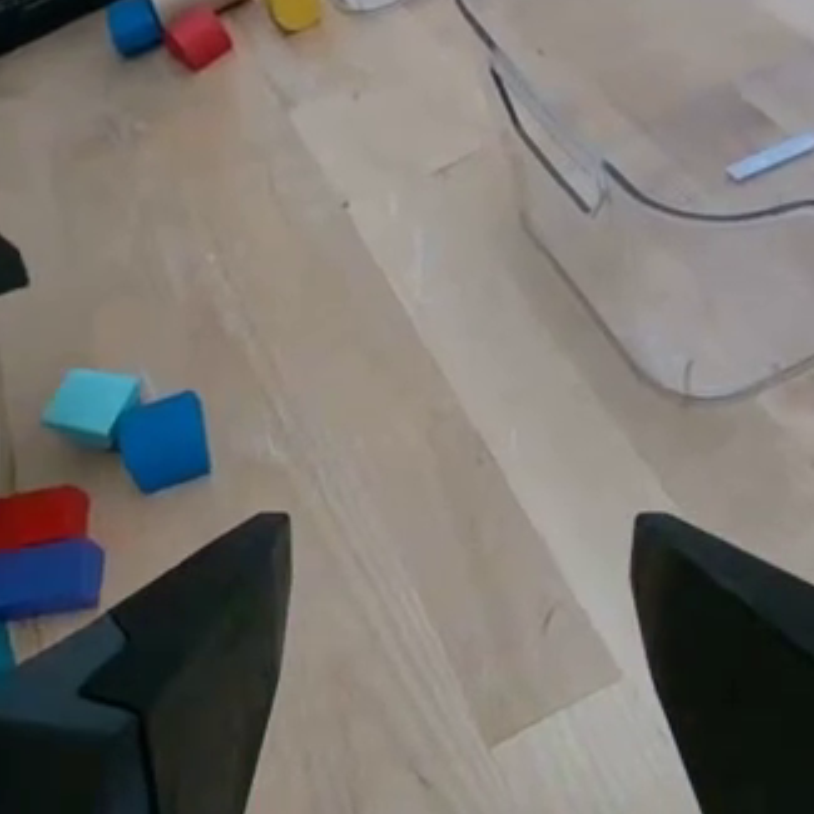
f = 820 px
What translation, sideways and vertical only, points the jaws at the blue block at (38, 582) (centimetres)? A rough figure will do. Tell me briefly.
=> I'd say 15 centimetres left and 12 centimetres down.
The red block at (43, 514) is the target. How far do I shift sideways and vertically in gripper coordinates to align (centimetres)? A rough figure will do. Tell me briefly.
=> Move 15 centimetres left and 10 centimetres down.
